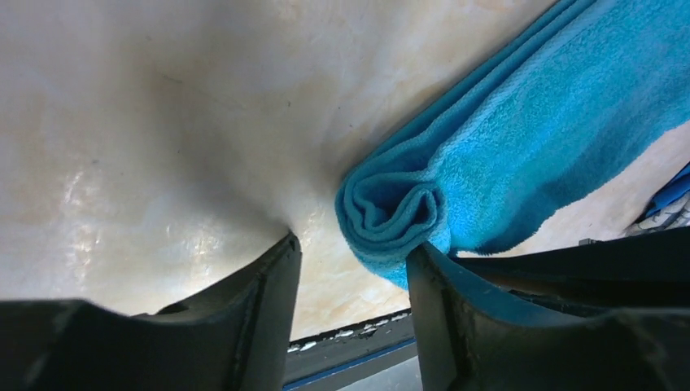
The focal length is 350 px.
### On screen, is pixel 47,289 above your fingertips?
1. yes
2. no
2

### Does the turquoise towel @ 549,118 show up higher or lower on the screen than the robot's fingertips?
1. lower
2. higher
2

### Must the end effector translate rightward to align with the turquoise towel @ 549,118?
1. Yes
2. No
1

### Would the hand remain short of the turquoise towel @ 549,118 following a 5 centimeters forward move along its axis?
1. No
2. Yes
1

